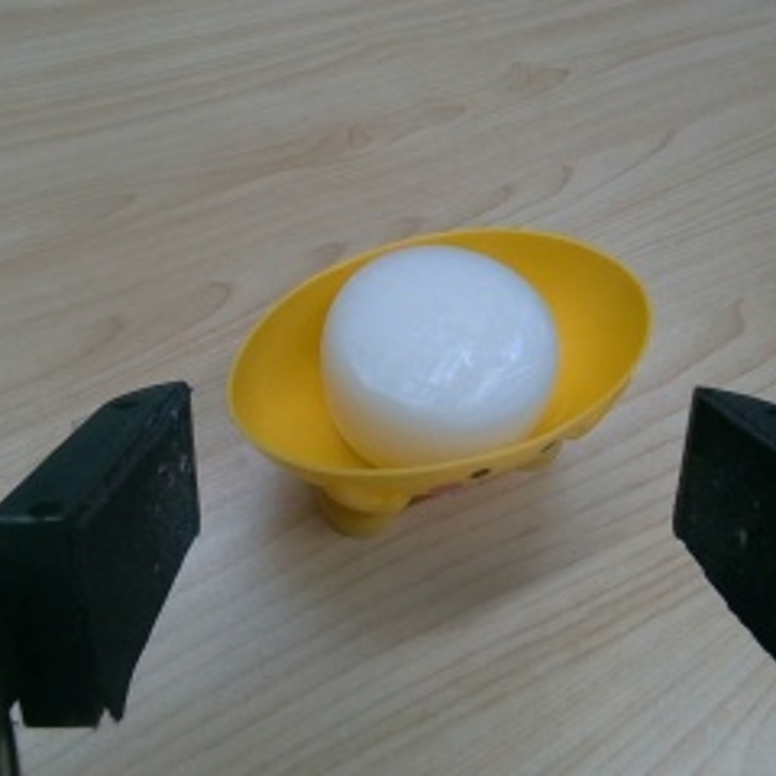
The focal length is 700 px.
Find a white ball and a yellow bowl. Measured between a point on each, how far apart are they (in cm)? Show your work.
White ball: pixel (438, 350), depth ≈ 18.2 cm
Yellow bowl: pixel (590, 324), depth ≈ 21.9 cm
Gap in the image plane ≈ 5.2 cm
Depth gap = 21.9 - 18.2 = 3.7 cm
Distance = √(gap in the image plane² + depth gap²) = √(5.2² + 3.7²) = 6.4 cm
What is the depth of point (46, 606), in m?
0.07
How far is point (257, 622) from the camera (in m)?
0.20
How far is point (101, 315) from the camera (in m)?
0.26
